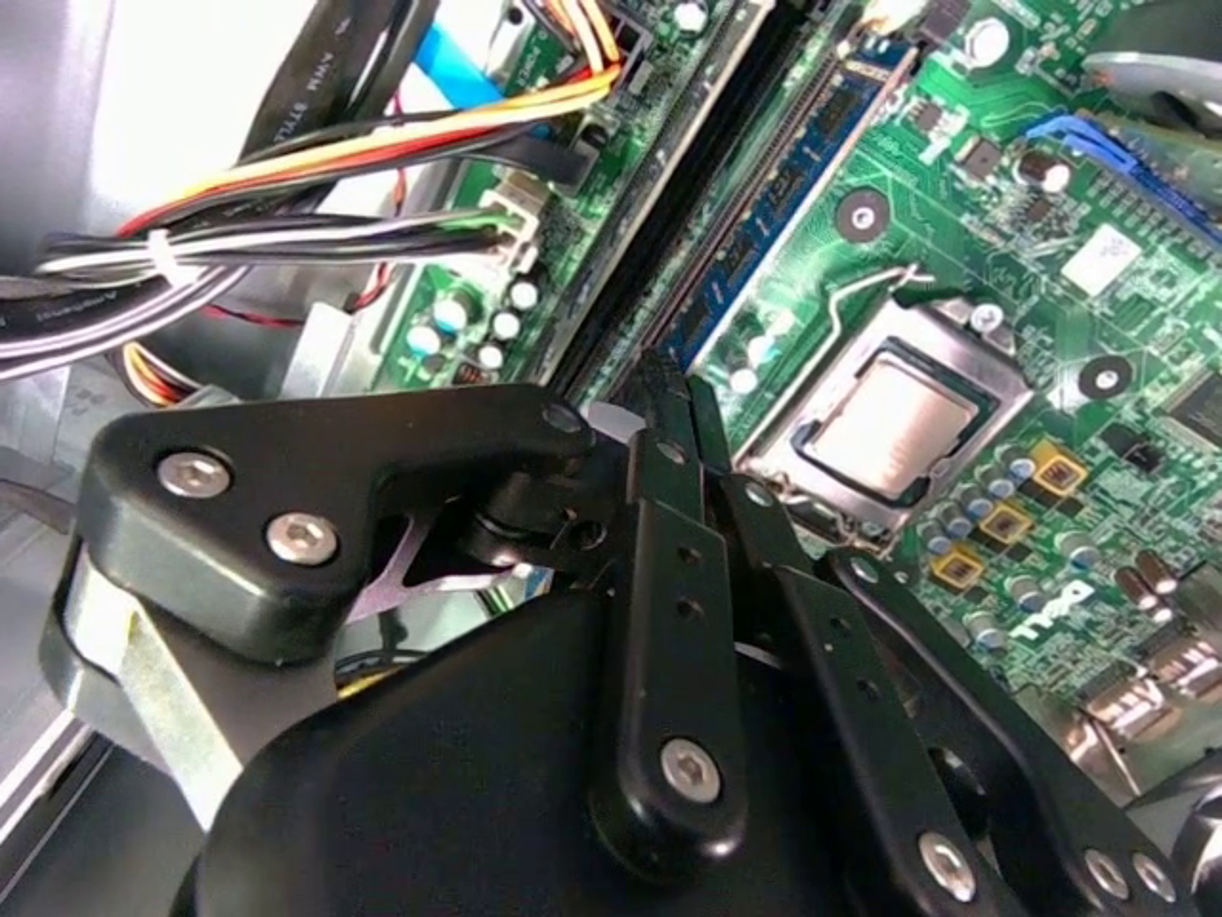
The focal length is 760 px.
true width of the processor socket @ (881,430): 2.2 in
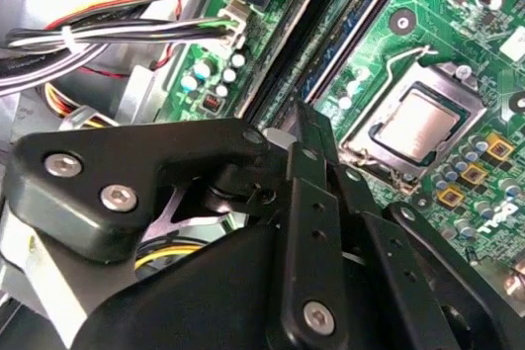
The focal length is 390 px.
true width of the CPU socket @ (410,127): 2.6 in
